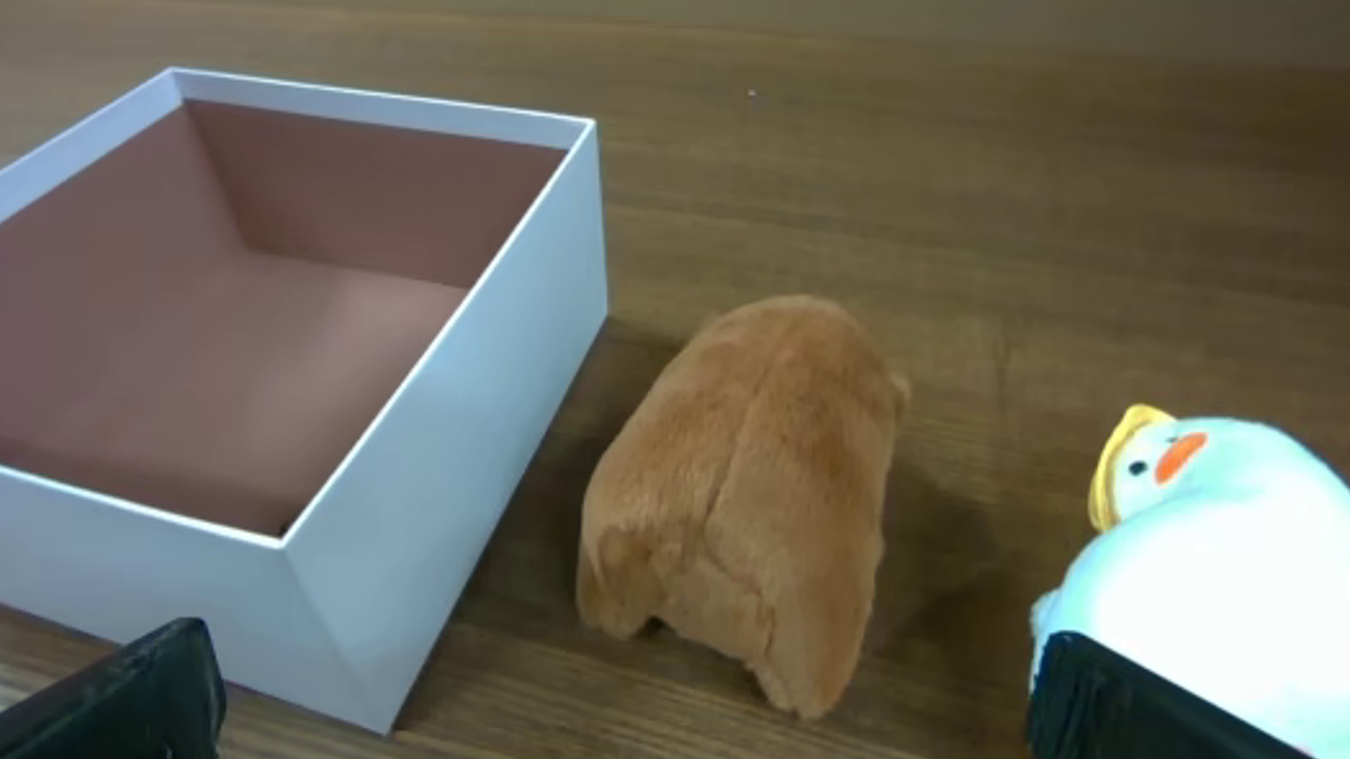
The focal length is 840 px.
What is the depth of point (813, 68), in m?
0.535
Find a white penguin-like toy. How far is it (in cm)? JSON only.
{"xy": [1274, 600], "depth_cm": 17.0}
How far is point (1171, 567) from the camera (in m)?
0.179
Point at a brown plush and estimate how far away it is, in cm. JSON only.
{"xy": [731, 539], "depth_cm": 19.6}
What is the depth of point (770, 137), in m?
0.472
